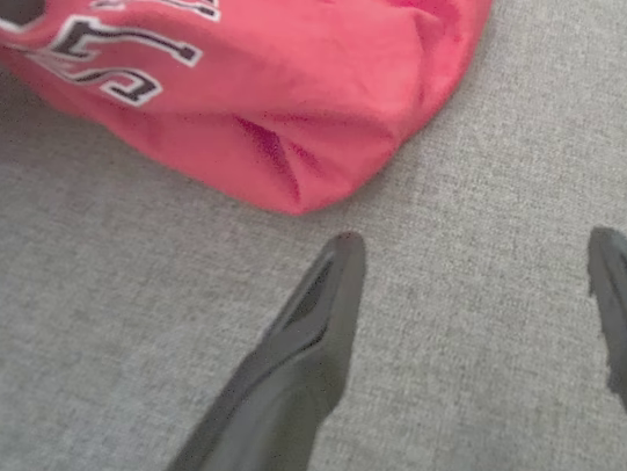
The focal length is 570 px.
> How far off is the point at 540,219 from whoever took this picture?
0.148 meters
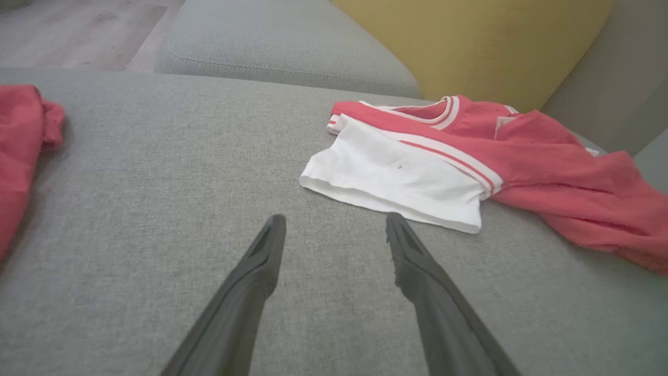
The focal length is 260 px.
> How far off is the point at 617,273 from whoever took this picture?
0.205 meters
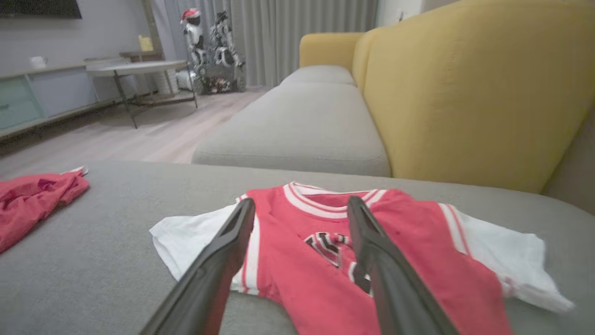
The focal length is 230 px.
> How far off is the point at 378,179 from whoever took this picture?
0.432 meters
